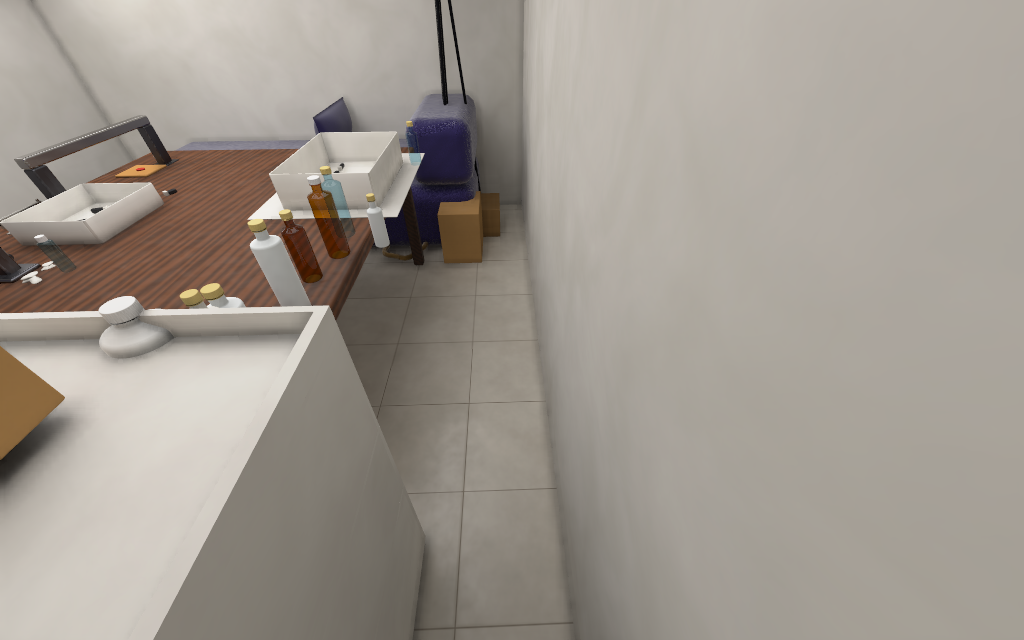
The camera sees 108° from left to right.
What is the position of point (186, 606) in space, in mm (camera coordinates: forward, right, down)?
(331, -287, 252)

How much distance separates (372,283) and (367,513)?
1862mm

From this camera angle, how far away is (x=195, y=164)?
1939 mm

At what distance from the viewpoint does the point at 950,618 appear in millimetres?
158

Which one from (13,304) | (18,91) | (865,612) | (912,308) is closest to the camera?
(912,308)

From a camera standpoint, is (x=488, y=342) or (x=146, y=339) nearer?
(x=146, y=339)

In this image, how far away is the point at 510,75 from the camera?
8.726ft

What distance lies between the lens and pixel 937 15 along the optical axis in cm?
15.7

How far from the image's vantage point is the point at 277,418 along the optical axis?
470mm

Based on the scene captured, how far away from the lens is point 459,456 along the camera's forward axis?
1511 millimetres

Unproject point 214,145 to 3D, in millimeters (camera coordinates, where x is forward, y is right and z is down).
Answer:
(2799, -2217, -1300)

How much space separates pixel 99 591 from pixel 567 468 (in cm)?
98.7

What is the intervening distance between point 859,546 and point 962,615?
0.04 m

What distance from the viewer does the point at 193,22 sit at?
2411 mm

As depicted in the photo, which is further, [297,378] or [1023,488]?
[297,378]

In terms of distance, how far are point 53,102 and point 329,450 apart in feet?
11.83

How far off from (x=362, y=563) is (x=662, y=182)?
0.84 metres

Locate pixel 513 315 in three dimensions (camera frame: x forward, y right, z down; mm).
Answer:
(2166, 9, -26)

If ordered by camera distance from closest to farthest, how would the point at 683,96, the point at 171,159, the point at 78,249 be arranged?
the point at 683,96 → the point at 78,249 → the point at 171,159

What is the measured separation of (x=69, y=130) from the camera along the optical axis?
251.0 centimetres

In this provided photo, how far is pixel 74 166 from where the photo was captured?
8.314ft

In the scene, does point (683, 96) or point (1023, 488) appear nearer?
point (1023, 488)

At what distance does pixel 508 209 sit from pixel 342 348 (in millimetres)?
2754
